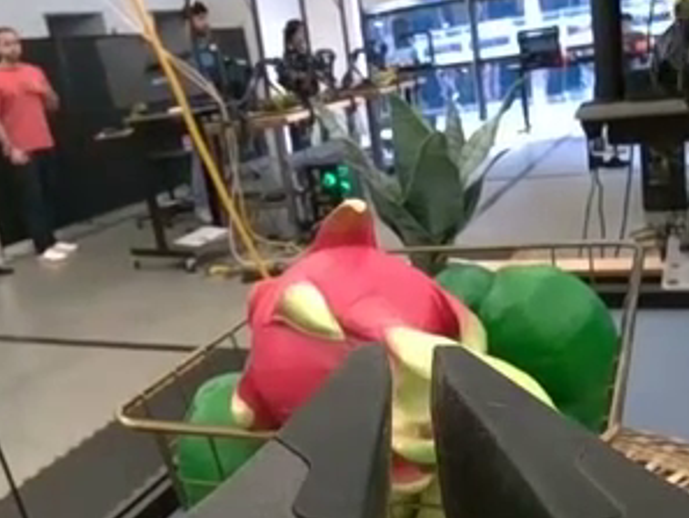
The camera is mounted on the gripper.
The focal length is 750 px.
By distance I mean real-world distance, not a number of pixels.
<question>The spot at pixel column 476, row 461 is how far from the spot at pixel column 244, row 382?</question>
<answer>around 23.7 cm</answer>
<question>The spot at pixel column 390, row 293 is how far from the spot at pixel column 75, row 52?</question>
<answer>around 542.1 cm</answer>
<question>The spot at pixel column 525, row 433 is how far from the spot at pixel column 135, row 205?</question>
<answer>around 553.8 cm</answer>
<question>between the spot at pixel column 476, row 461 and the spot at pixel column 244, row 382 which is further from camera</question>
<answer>the spot at pixel column 244, row 382</answer>
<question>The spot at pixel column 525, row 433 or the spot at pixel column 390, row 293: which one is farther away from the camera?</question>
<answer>the spot at pixel column 390, row 293</answer>
